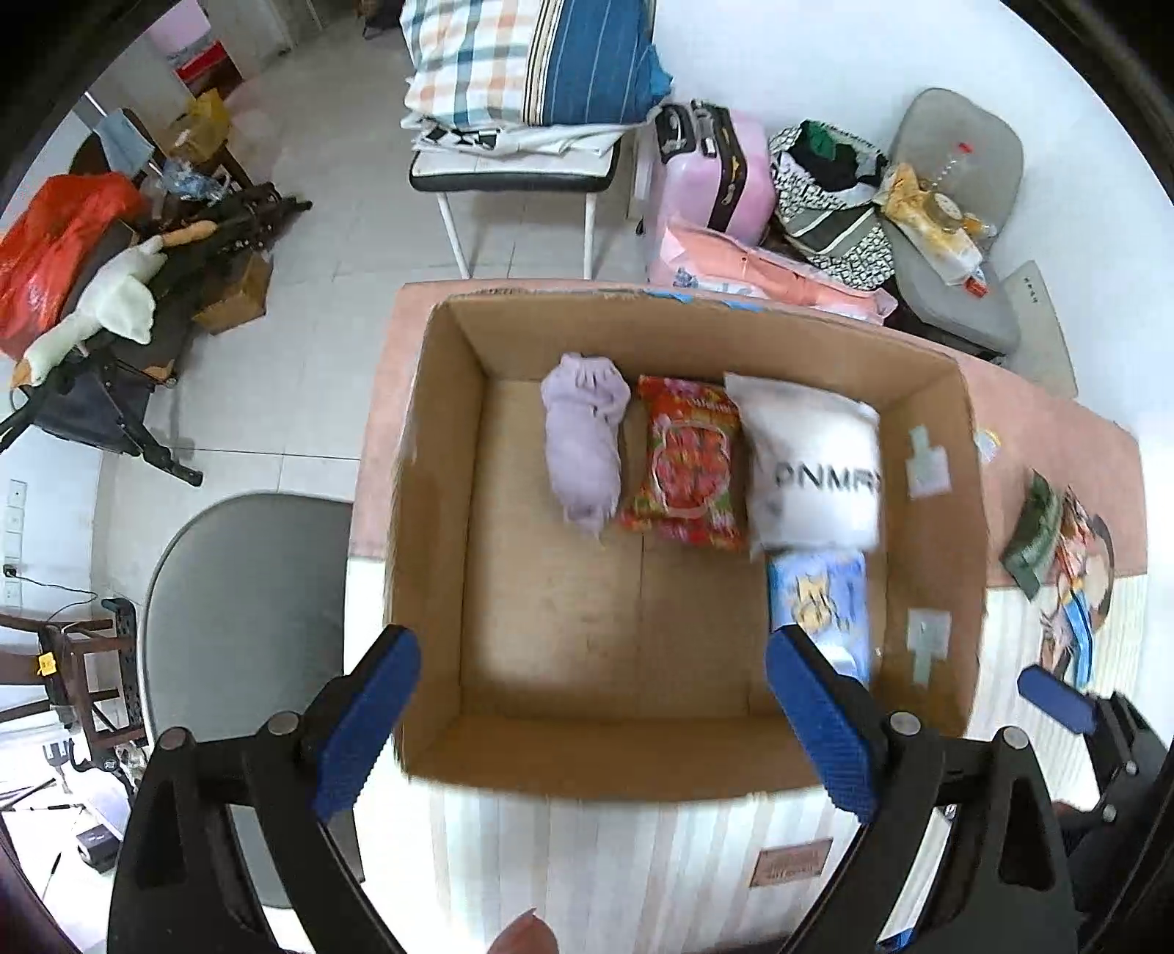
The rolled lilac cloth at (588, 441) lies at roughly 0.274 metres from the camera.
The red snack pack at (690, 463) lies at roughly 0.282 metres from the camera.
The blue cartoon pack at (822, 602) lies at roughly 0.269 metres from the camera.
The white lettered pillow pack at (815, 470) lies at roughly 0.250 metres from the camera.
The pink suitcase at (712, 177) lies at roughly 0.665 metres from the camera.
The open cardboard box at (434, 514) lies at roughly 0.249 metres from the camera.
